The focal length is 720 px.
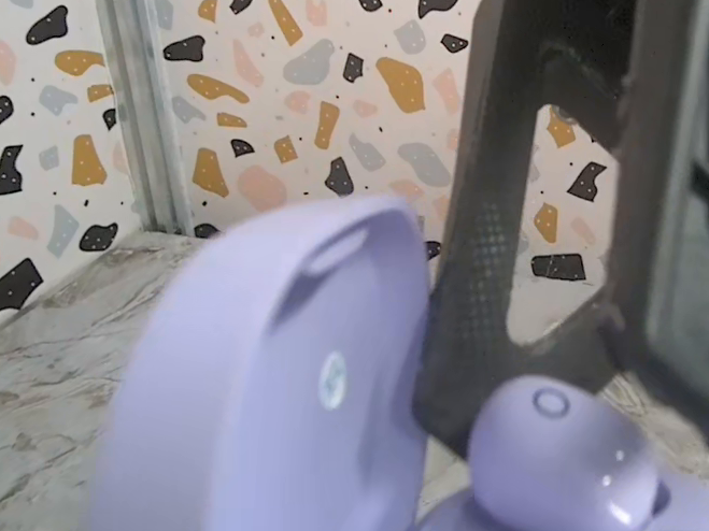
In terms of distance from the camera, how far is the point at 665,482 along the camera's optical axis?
0.259ft

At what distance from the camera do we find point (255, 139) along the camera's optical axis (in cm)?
83.8

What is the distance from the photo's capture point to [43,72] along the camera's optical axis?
76.0cm

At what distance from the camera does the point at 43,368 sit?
67.1cm

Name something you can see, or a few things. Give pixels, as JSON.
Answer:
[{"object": "open charging case", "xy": [256, 481]}]

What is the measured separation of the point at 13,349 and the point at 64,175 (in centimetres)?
17.5

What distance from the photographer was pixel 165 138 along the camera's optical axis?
86.6 cm

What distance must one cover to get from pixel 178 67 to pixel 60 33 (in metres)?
0.108

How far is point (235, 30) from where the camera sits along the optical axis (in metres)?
0.789

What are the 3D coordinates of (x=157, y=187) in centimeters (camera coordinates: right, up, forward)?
(-19.9, 8.5, 88.8)

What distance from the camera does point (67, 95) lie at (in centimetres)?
78.8

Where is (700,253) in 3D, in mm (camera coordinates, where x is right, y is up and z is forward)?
(29, 0, 57)

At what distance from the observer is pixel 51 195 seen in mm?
792

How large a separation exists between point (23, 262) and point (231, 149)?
206 mm
